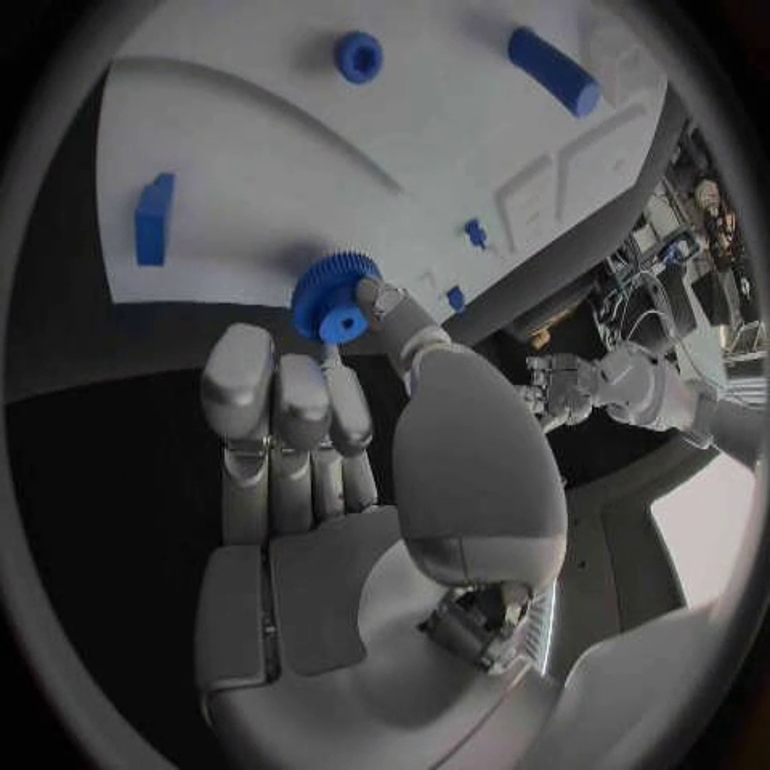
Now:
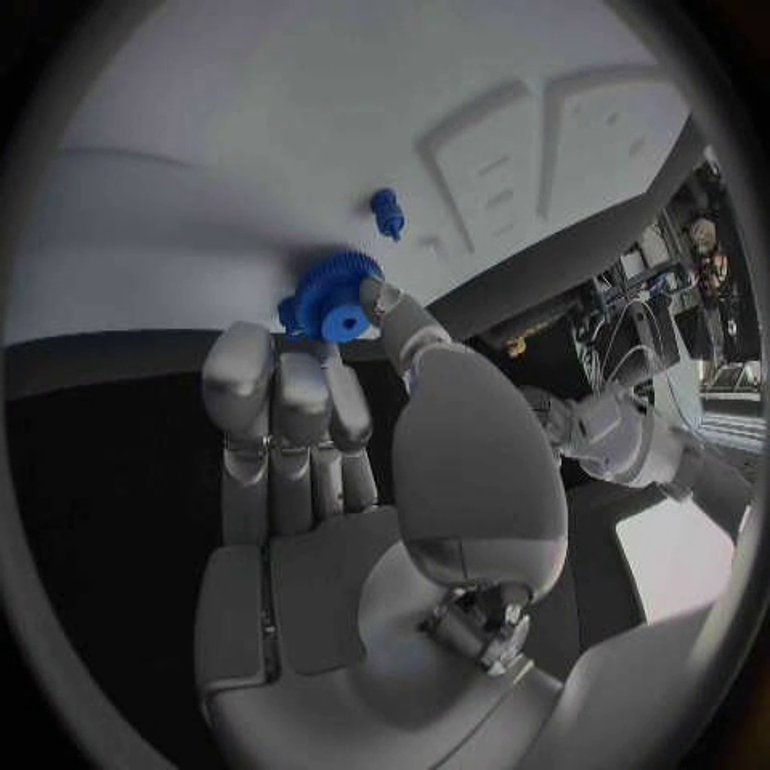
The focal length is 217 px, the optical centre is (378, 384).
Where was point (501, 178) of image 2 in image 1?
[534, 207]
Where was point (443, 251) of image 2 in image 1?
[495, 253]
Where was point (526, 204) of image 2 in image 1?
[548, 217]
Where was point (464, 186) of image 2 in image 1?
[515, 215]
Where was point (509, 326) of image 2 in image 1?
[533, 316]
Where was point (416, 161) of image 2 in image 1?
[491, 203]
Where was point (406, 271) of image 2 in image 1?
[471, 270]
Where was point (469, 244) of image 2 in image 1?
[511, 247]
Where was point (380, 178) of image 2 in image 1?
[473, 213]
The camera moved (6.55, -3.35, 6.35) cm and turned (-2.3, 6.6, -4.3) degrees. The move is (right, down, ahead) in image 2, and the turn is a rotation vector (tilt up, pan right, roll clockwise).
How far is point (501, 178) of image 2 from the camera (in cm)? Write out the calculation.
Same point in image 1: (534, 207)
Lens distortion: too large to triangulate
Depth ≈ 8.4 cm
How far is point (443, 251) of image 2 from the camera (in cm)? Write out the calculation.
Same point in image 1: (495, 253)
Lens distortion: too large to triangulate
Depth ≈ 15.2 cm
